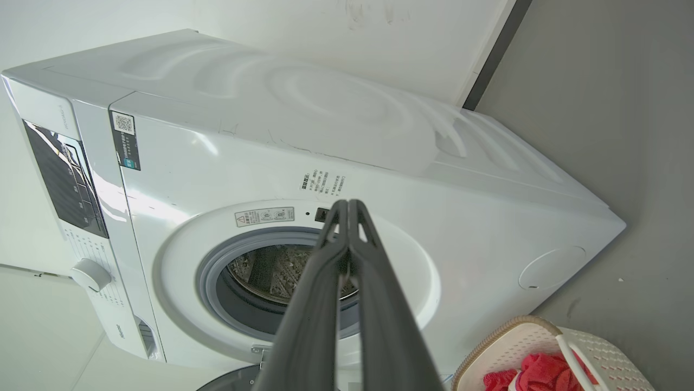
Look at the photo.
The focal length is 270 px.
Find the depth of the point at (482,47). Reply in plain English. The camera is separated from the point at (482,47) by 78.4 cm.
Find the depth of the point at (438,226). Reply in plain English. The camera is separated from the point at (438,226) by 36.5 cm.
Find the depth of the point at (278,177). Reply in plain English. The camera is separated from the point at (278,177) by 31.0 cm.
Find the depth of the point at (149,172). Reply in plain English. The camera is separated from the point at (149,172) by 30.2 cm.
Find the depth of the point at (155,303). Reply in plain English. The camera is separated from the point at (155,303) by 45.5 cm.
